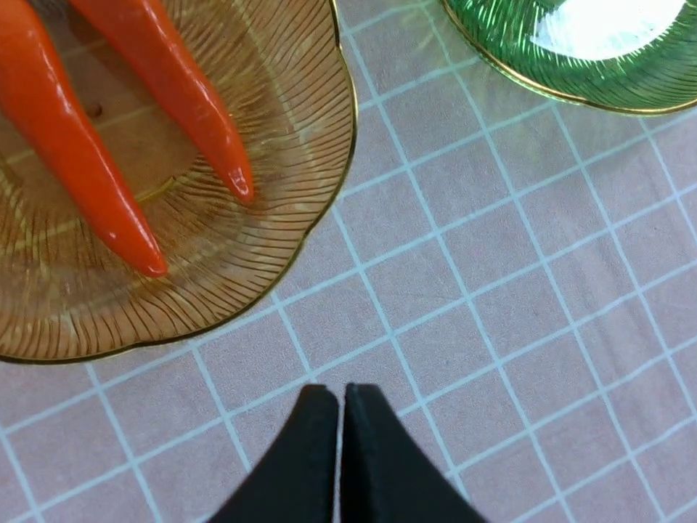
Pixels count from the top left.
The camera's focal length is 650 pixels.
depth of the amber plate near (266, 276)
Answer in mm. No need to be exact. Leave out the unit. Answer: 307
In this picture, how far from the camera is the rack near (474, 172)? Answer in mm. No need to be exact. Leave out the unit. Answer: not in this picture
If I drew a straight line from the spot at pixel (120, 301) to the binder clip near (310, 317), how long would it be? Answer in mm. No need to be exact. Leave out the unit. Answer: not visible
